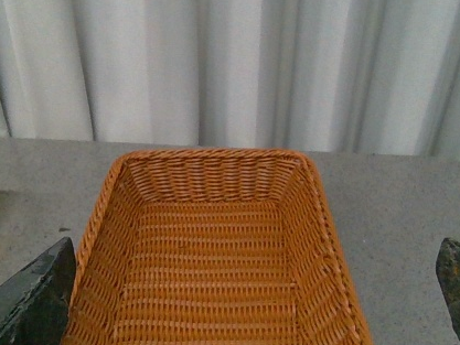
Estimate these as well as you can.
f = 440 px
What is the separation between the fingertips and the brown basket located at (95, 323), in cm? Round it. Don't use digits.
thirty-two centimetres
